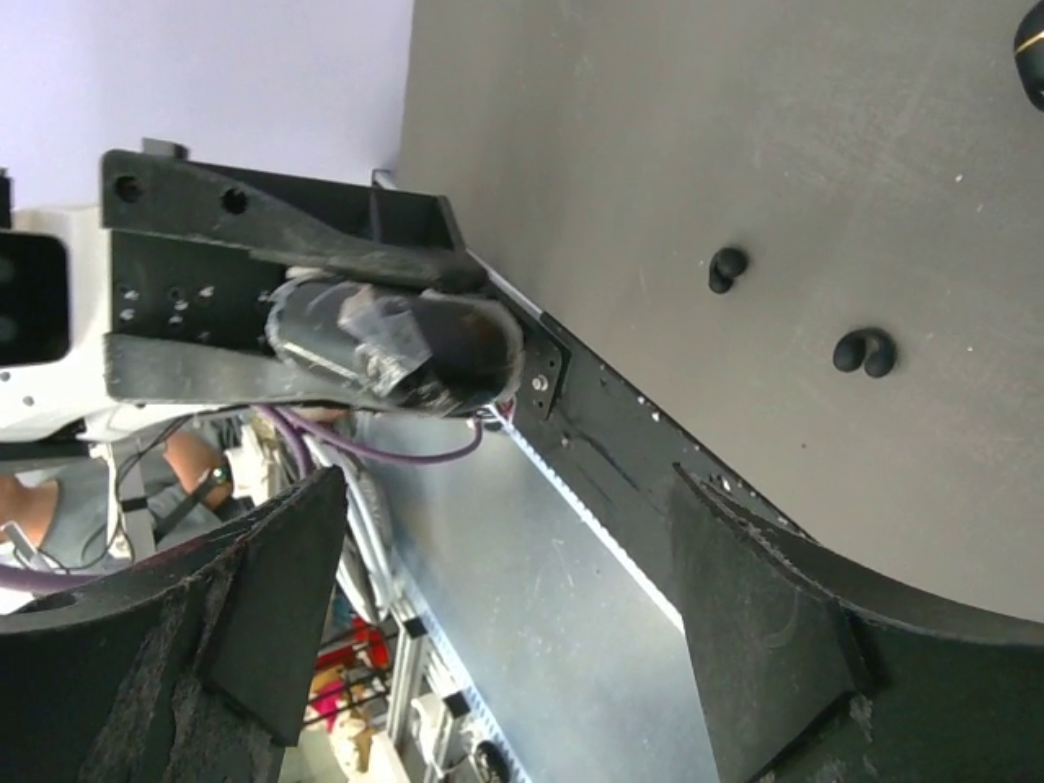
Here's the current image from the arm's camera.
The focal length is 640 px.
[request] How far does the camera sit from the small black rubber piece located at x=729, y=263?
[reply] 35.9cm
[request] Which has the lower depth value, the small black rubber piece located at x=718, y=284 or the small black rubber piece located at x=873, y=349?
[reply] The small black rubber piece located at x=873, y=349
